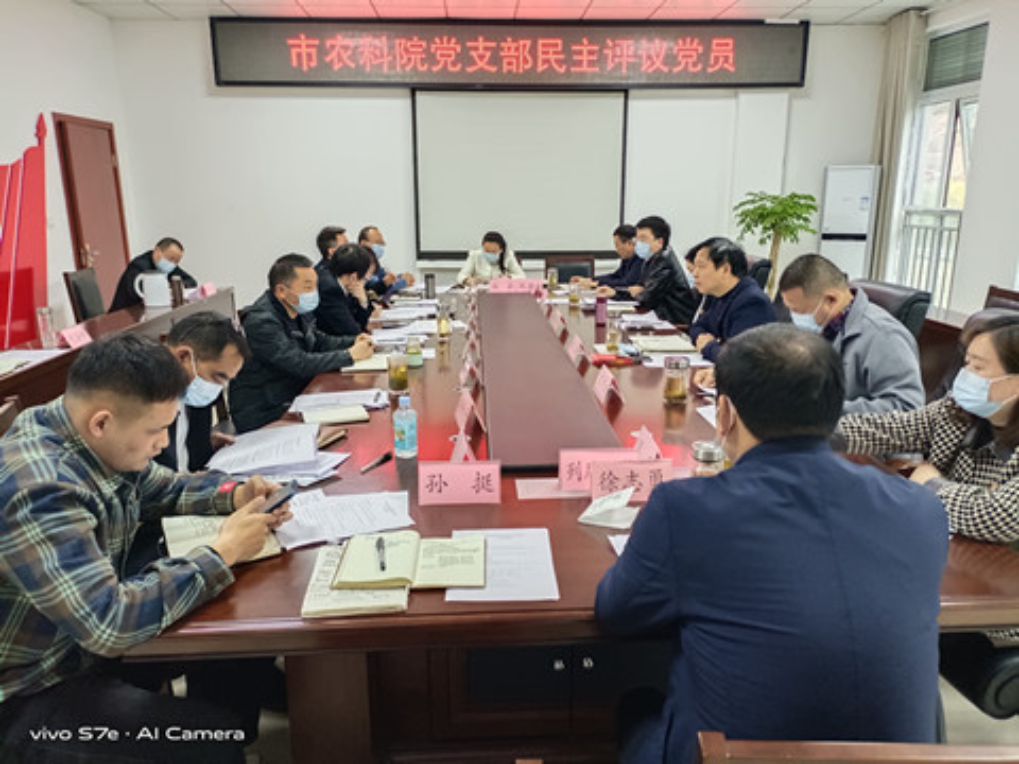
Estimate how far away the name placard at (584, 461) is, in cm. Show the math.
Edge pixels: (558, 459), (638, 458)
Physical size: about 20.9 cm
Size in pixels = sqrt((638 - 558)^2 + (459 - 458)^2) = 80 px
Focal length: about 740 px
Distance from the camera = focal length * physical size / size in pixels = 740 * 20.9 / 80 = 193.3 cm
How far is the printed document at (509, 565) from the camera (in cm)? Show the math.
Edge pixels: (445, 592), (559, 589)
Physical size: about 23.4 cm
Size in pixels = sqrt((559 - 445)^2 + (592 - 589)^2) = 114 px
Distance from the camera = focal length * physical size / size in pixels = 740 * 23.4 / 114 = 151.9 cm
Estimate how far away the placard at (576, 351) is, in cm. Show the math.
Edge pixels: (568, 335), (582, 362)
Physical size: about 14.1 cm
Size in pixels = sqrt((582 - 568)^2 + (362 - 335)^2) = 30 px
Distance from the camera = focal length * physical size / size in pixels = 740 * 14.1 / 30 = 347.8 cm
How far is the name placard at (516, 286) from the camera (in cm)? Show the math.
Edge pixels: (489, 283), (544, 289)
Physical size: about 42.6 cm
Size in pixels = sqrt((544 - 489)^2 + (289 - 283)^2) = 55 px
Distance from the camera = focal length * physical size / size in pixels = 740 * 42.6 / 55 = 573.2 cm
